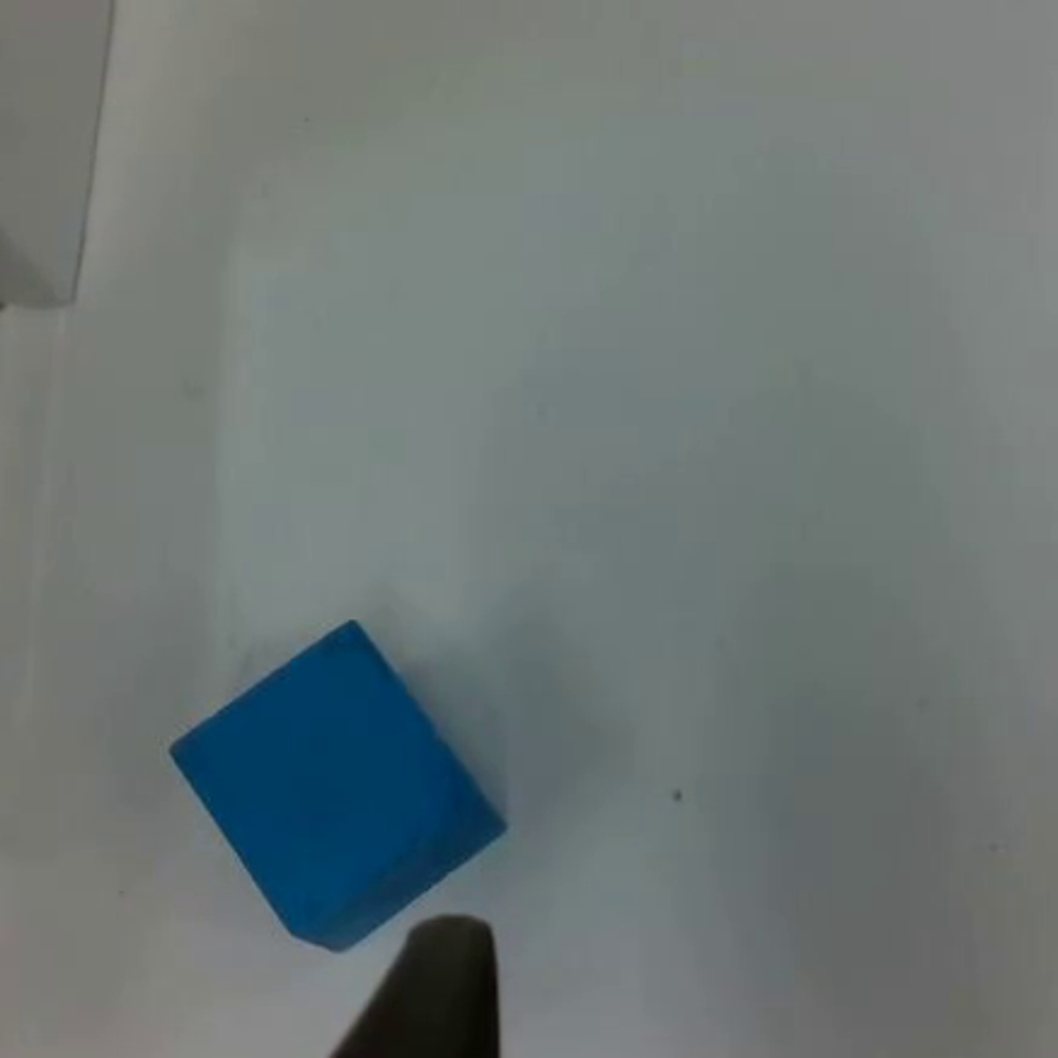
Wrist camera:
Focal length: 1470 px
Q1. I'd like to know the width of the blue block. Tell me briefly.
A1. Something like 4.9 cm.

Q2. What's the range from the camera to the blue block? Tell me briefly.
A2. 30.6 cm or so.

